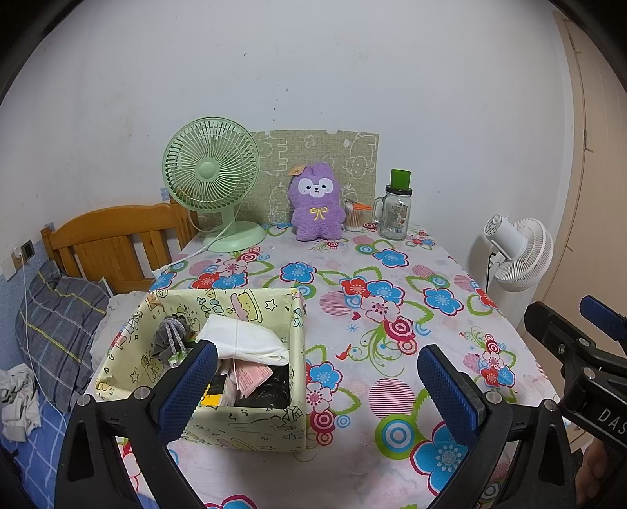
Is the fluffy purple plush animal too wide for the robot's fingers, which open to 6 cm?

yes

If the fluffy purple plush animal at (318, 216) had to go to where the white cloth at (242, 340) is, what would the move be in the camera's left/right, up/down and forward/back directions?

left 8.0 cm / down 21.1 cm / back 36.8 cm

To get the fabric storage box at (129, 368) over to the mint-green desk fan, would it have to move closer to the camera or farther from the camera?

farther

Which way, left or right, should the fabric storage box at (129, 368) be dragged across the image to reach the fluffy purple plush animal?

right

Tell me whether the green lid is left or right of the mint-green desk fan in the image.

right

